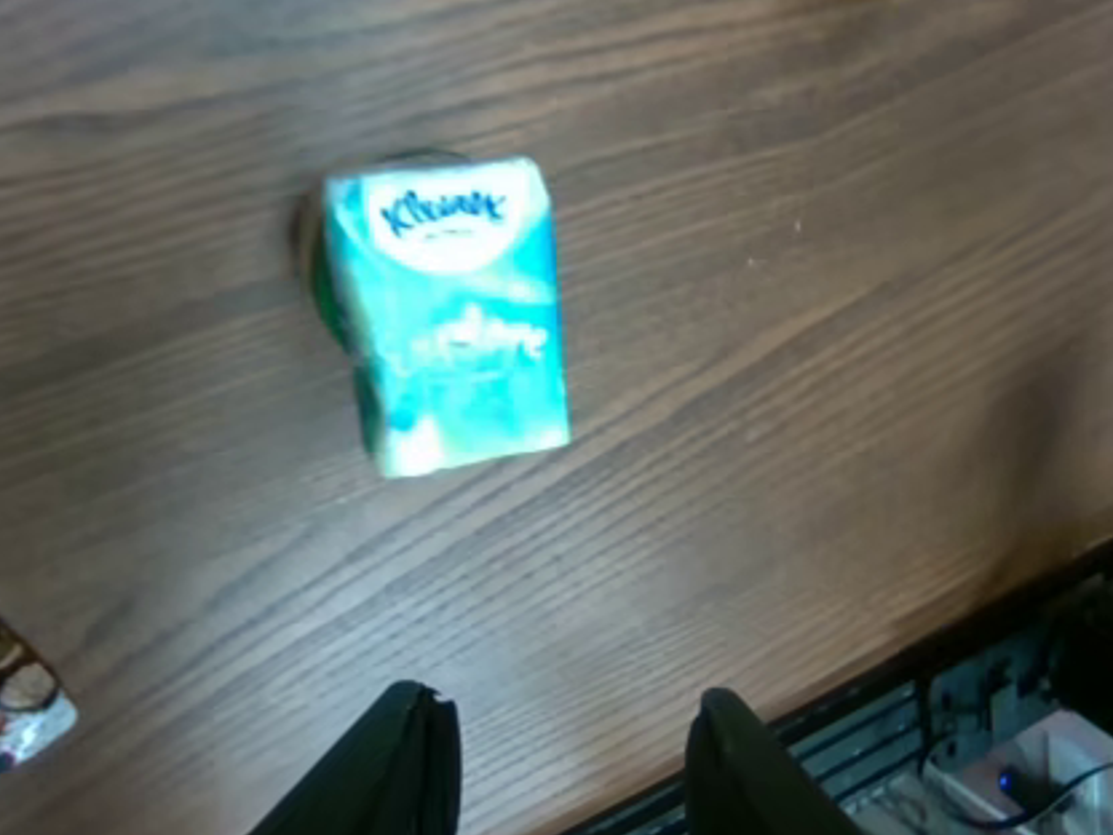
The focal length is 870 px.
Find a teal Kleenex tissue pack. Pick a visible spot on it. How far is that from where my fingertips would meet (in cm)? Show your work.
Where the fingertips would meet: at (550, 730), depth ~ 9.5 cm
Teal Kleenex tissue pack: at (440, 244), depth ~ 20.4 cm
Ahead = object depth - fingertip depth = 20.4 - 9.5 = 10.9 cm
Right of the fingertips ~ -2.7 cm
Down from the fingertips ~ -7.5 cm
Straight-line distance = sqrt(ahead**2 + right**2 + down**2) = sqrt(10.9**2 + (-2.7)**2 + (-7.5)**2) = 13.5 cm
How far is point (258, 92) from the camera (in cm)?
28.0
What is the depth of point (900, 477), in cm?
42.6
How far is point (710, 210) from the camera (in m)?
0.347
